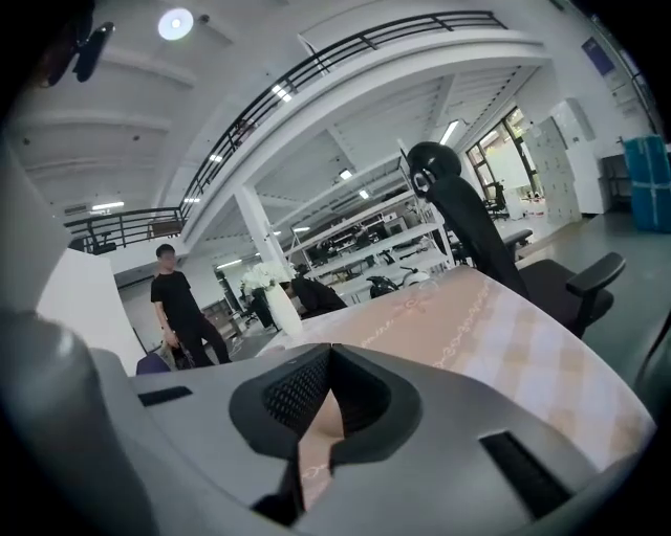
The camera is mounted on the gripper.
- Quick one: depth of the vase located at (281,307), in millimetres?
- 499mm
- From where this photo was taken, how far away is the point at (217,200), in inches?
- 85.0in
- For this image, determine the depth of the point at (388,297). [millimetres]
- 454mm
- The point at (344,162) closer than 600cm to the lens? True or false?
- true
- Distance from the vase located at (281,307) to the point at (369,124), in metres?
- 2.898m
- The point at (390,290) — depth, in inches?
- 58.8in
